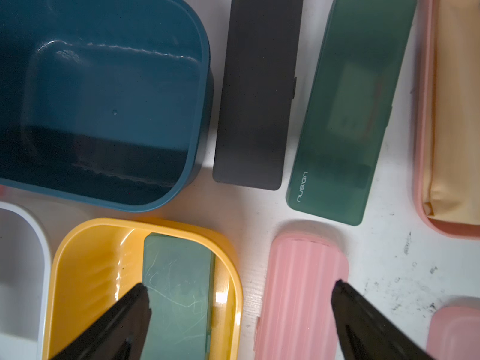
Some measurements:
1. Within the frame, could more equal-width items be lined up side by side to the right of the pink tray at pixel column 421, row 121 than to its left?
No
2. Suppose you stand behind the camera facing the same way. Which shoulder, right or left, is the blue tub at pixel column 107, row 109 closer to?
Left
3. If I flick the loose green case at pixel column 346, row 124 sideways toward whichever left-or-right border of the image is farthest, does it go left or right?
Left
